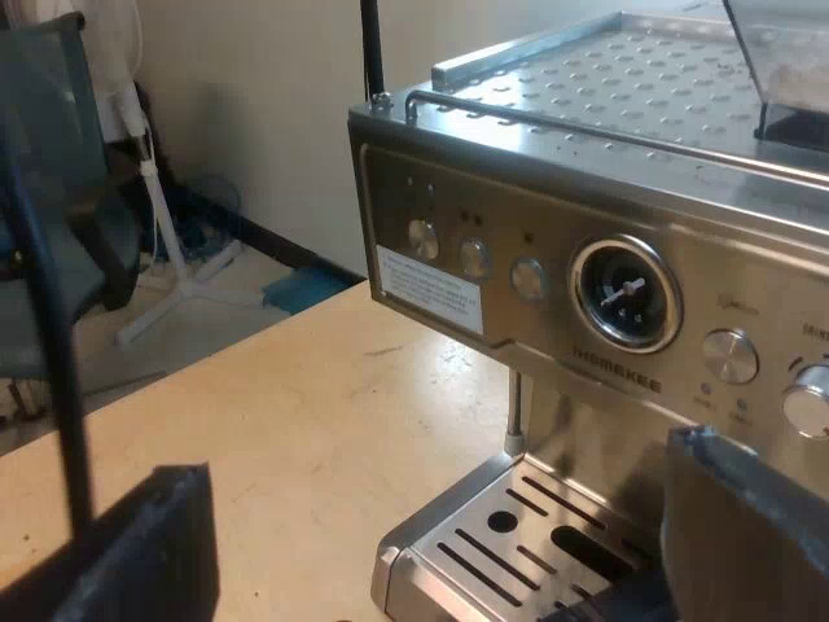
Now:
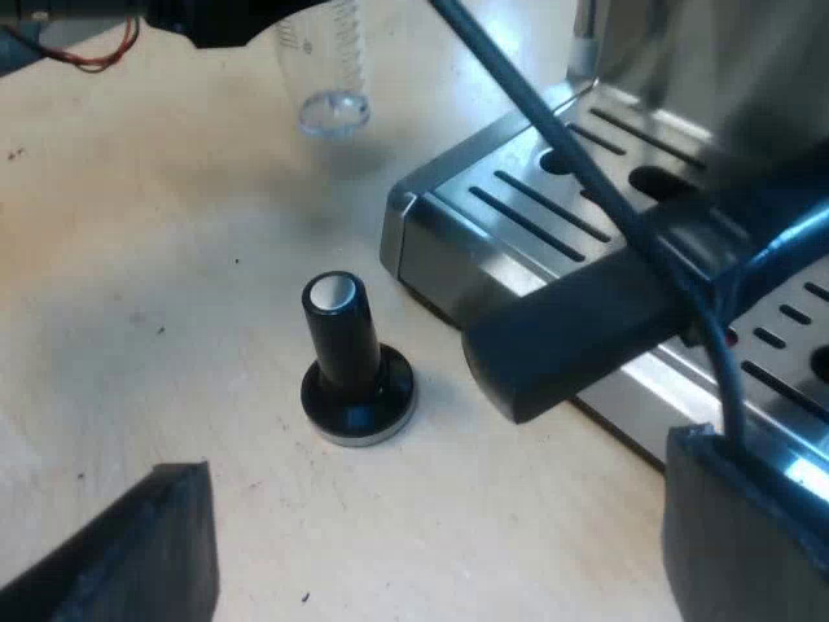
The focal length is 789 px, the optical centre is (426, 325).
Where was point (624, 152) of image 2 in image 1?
[547, 513]
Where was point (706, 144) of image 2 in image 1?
[602, 507]
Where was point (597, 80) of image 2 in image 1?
[526, 454]
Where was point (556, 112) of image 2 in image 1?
[498, 479]
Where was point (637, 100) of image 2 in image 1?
[553, 470]
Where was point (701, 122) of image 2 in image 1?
[598, 491]
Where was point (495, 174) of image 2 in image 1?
[456, 531]
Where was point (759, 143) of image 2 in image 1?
[639, 509]
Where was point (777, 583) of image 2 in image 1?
on the gripper
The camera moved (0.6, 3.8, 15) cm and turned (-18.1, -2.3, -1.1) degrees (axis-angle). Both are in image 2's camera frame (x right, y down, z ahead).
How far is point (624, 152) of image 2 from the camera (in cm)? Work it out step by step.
In image 1: (547, 513)
Lens distortion: small
With the camera's turn undone = (547, 513) rotated by (18.1, 2.3, 1.1) degrees = (575, 263)
Disparity in y = 263 - 152 = 111 px
Pixels from centre = 263 - 325 = -62 px
Depth = (focal length × move down - pixels from centre × move ahead) / disparity = (789 × 3.8 - (-62) × 15) / 111 = (2998.2 - (-930)) / 111 = 3928.2 / 111 = 35.4 cm
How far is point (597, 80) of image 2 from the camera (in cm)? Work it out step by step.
In image 1: (526, 454)
Lens distortion: small
With the camera's turn undone = (526, 454) rotated by (18.1, 2.3, 1.1) degrees = (558, 205)
Disparity in y = 205 - 80 = 125 px
Pixels from centre = 205 - 325 = -120 px
Depth = (focal length × move down - pixels from centre × move ahead) / disparity = (789 × 3.8 - (-120) × 15) / 125 = (2998.2 - (-1800)) / 125 = 4798.2 / 125 = 38.4 cm
